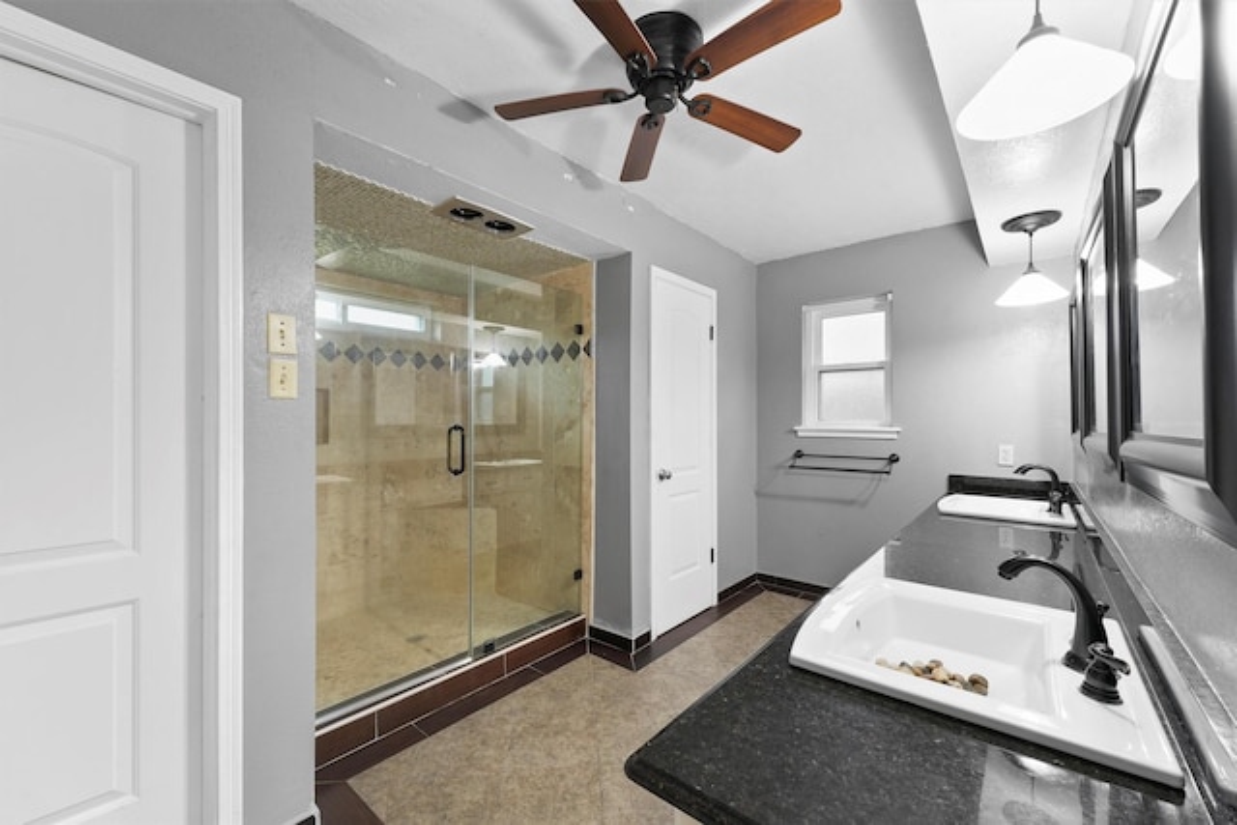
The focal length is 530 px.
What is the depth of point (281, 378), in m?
1.525
